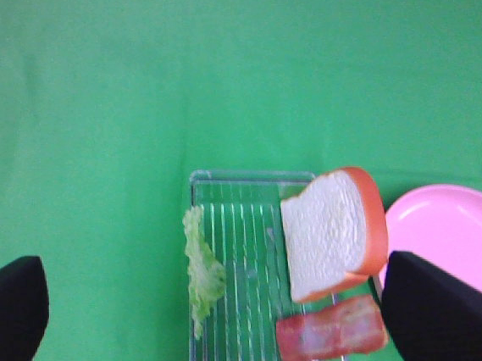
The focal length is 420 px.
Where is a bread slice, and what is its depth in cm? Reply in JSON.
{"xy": [334, 223], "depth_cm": 35.7}
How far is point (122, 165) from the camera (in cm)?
46.3
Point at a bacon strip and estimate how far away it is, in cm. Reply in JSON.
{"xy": [347, 327], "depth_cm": 35.4}
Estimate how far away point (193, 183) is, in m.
0.421
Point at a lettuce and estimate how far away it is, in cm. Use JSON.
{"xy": [206, 271], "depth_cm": 41.8}
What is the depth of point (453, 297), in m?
0.091
